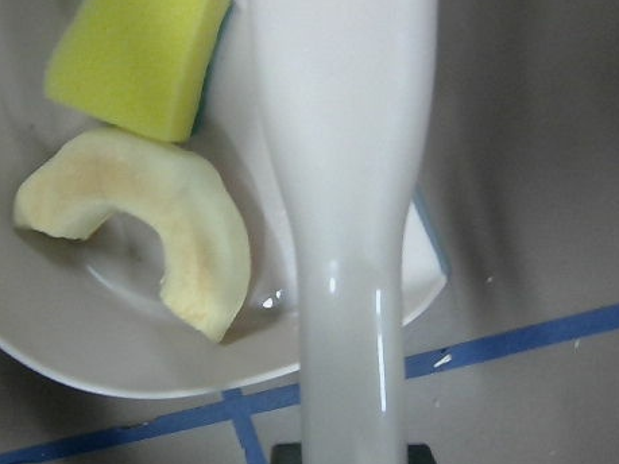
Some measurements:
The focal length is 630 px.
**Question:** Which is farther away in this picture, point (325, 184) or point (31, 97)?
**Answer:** Point (31, 97).

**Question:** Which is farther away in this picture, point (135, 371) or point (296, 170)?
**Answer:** Point (135, 371).

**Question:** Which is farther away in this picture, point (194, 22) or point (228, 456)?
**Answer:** Point (228, 456).

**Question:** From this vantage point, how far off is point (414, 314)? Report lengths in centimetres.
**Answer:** Approx. 25.5 cm.

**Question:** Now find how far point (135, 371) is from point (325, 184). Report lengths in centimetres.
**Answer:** Approx. 15.5 cm.

